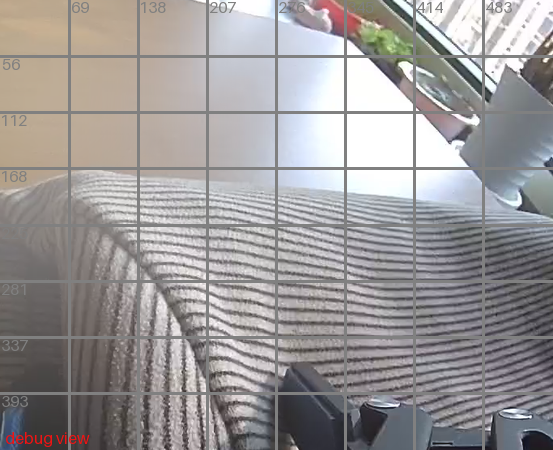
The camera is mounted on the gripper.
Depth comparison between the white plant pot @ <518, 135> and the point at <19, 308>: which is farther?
white plant pot @ <518, 135>
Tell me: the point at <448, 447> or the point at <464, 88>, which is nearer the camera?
point at <448, 447>
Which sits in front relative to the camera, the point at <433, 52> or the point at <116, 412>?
point at <116, 412>
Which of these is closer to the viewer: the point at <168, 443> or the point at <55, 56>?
point at <168, 443>
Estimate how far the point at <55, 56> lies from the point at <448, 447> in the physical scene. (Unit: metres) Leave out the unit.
0.289
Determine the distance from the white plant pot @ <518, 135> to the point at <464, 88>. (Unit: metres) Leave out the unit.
0.627
